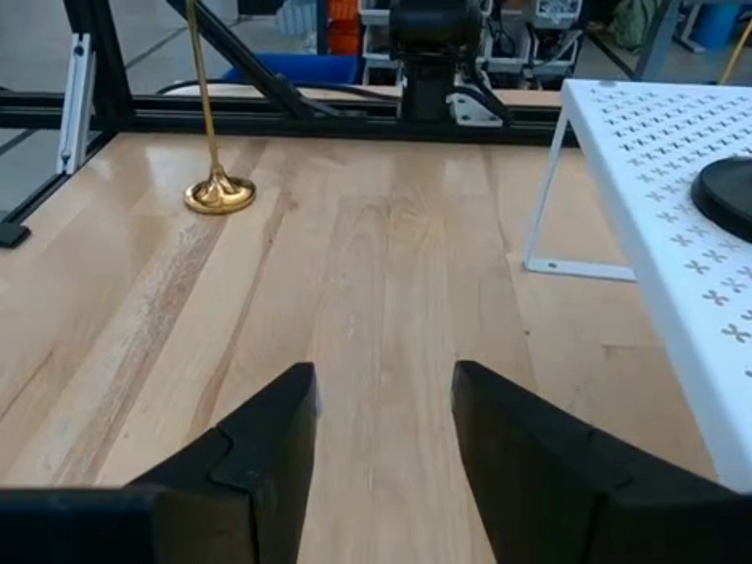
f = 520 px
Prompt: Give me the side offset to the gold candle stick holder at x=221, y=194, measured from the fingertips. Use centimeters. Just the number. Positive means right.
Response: -11.3

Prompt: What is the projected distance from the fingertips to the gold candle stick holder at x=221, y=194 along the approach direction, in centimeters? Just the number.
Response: 38.3

